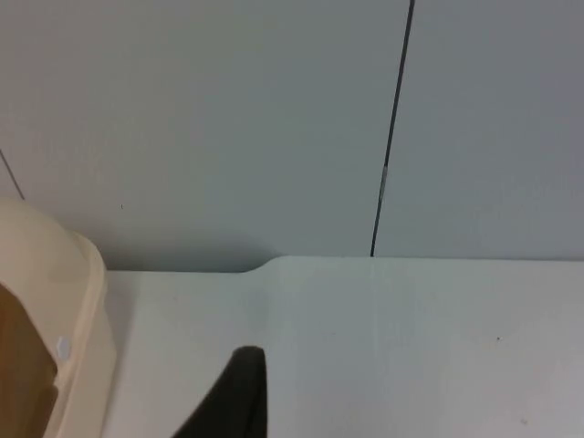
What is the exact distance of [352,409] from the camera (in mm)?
543

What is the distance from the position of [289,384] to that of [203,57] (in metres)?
0.322

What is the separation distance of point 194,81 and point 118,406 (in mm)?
319

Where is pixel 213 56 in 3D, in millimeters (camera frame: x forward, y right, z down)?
(464, -65, -149)

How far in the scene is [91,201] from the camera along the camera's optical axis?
61.1 centimetres

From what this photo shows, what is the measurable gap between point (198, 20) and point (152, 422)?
366 millimetres

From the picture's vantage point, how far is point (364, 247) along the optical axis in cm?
66.2

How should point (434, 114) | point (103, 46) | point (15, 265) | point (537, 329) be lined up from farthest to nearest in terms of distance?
point (537, 329) → point (434, 114) → point (103, 46) → point (15, 265)

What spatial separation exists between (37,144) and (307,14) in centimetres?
29.8

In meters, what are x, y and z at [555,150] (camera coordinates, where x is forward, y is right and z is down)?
(0.535, 0.251, -0.081)

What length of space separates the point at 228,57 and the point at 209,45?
1.8 centimetres

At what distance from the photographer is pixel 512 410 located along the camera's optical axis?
54.1 cm

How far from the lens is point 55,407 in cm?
40.8

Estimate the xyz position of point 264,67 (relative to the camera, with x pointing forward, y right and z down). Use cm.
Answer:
(47.1, -2.3, -14.1)

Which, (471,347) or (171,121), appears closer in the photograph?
(171,121)

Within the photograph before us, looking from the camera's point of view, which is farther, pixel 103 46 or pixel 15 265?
pixel 103 46

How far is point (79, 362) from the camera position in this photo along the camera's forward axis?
43.7cm

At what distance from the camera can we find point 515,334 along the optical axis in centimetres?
60.0

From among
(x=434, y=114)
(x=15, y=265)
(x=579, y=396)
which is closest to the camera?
(x=15, y=265)

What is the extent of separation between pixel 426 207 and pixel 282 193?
0.157m

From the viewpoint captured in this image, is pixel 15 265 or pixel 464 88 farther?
pixel 464 88

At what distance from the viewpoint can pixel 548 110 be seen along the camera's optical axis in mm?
498

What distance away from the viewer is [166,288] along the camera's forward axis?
2.127 ft
